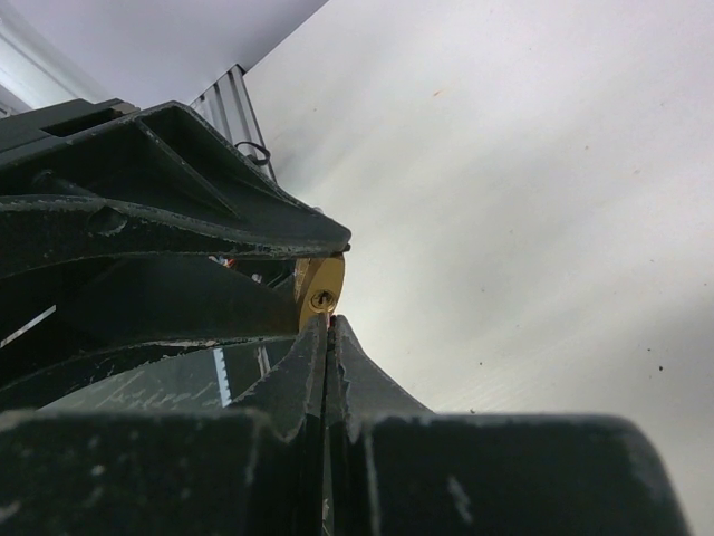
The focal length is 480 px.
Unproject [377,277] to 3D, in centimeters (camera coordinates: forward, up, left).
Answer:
(44.4, -0.9, -1.8)

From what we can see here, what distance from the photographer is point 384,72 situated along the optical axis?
0.549 meters

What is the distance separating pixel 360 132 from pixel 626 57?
9.92 inches

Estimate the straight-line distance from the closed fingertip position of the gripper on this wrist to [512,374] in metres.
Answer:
0.242

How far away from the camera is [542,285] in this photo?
1.196 feet

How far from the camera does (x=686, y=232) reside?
330 mm

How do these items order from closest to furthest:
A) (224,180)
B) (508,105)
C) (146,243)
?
(146,243), (224,180), (508,105)

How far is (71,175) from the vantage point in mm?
133

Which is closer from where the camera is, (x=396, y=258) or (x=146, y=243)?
(x=146, y=243)

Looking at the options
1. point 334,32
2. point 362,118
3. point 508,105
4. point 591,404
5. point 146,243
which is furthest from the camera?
point 334,32

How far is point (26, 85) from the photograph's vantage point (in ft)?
1.245

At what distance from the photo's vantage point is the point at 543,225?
15.05 inches

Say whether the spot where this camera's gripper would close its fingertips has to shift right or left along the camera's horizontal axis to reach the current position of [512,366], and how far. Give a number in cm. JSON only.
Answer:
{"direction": "right", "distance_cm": 12.1}

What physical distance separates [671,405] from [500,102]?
0.286m

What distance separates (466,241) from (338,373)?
33.1 centimetres

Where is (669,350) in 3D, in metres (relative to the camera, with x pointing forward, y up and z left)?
(0.309, -0.051, -0.194)

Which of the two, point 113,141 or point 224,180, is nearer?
point 113,141

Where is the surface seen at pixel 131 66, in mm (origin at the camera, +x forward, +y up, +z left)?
(686, 295, 331)

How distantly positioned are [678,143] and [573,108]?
0.278ft

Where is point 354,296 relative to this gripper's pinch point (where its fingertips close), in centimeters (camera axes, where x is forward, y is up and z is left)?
(30.1, -0.9, -0.6)

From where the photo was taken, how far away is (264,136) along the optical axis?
2.039 ft

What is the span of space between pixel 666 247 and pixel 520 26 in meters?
0.264

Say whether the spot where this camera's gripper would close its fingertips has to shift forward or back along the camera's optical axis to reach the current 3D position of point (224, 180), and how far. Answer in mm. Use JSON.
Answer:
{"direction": "forward", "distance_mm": 21}

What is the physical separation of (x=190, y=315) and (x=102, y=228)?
2.19 inches

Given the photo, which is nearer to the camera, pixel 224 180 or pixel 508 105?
pixel 224 180

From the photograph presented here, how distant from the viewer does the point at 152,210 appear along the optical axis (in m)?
0.129

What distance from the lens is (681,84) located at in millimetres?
371
